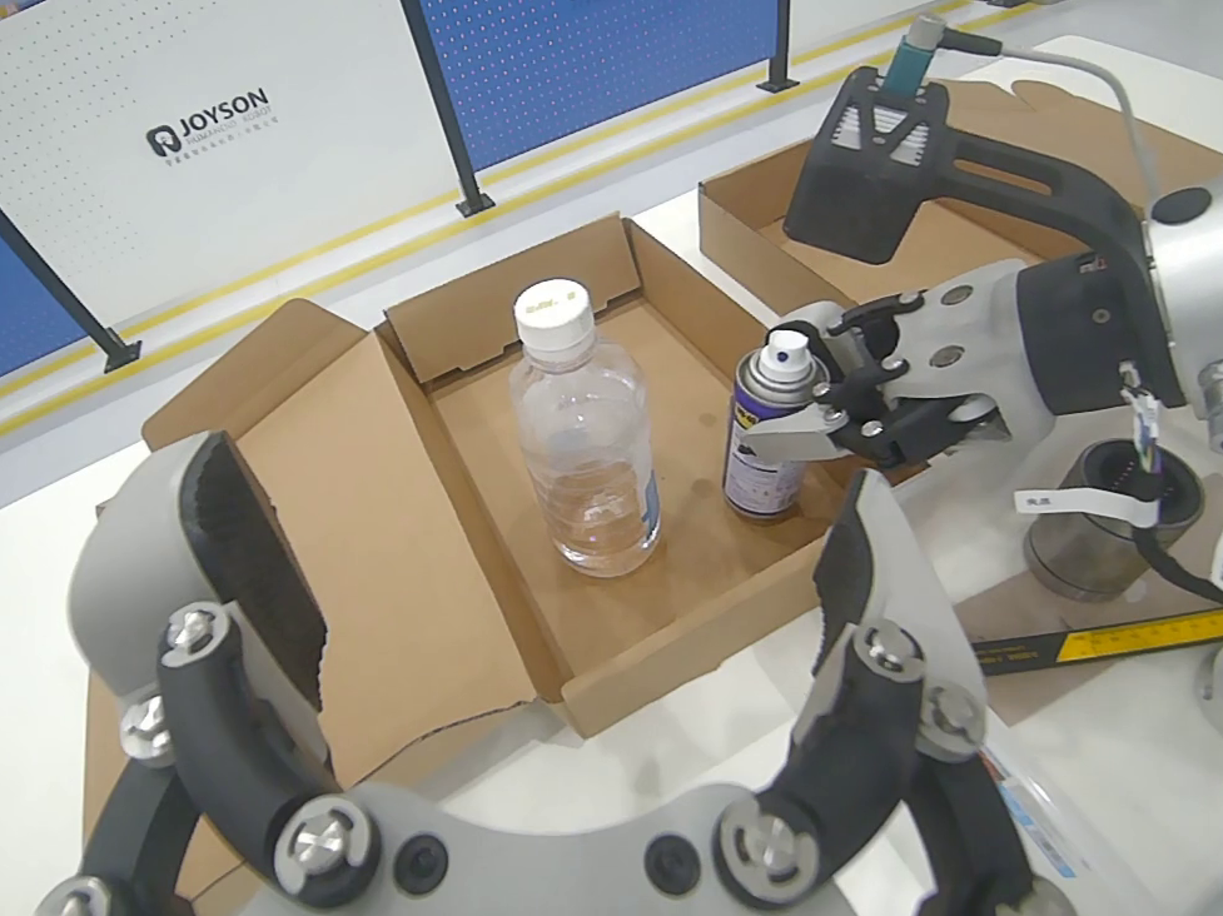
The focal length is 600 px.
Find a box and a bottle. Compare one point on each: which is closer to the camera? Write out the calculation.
Box: at (383, 449), depth: about 37.4 cm
Bottle: at (577, 389), depth: about 25.1 cm
Depths: 25.1 < 37.4
Answer: bottle
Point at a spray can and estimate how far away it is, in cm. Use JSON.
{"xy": [777, 376], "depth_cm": 27.8}
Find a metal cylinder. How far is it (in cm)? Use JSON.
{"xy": [1089, 559], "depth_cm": 27.0}
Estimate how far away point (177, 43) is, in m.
1.75
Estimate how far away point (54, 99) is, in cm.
171.1
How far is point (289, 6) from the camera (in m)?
1.81
